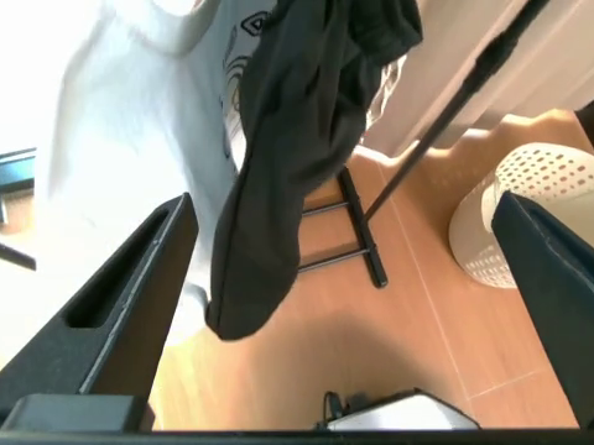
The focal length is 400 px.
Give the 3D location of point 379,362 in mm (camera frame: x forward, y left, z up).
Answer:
(1170, -242, -412)

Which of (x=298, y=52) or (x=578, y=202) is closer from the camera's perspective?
(x=298, y=52)

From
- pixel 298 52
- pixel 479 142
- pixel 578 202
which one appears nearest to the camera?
pixel 298 52

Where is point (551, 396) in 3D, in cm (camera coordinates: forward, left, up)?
(117.5, -77.3, -52.9)

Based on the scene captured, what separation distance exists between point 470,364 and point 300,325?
0.532 meters

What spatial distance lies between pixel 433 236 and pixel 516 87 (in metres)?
0.503

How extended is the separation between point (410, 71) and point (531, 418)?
1.061 metres

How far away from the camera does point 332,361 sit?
1162 millimetres

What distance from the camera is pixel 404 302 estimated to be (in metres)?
1.230

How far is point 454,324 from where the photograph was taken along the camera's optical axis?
1.220 m

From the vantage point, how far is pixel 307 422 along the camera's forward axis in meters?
1.106

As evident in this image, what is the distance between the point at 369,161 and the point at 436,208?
27.4cm

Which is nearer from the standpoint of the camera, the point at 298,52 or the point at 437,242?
the point at 298,52

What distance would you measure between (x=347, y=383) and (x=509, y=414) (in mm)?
497

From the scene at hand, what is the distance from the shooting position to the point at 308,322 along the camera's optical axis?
1191mm

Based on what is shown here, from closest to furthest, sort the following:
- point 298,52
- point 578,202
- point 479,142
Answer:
point 298,52
point 578,202
point 479,142

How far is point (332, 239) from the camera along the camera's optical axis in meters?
1.264

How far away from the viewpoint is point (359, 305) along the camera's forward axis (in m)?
1.216

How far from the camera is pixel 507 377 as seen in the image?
1.185 metres

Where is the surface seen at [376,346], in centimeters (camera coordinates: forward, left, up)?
(118.4, -23.7, -36.8)

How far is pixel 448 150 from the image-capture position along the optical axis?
4.570ft

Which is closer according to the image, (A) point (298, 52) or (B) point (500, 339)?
(A) point (298, 52)

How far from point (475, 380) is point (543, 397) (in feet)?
0.719
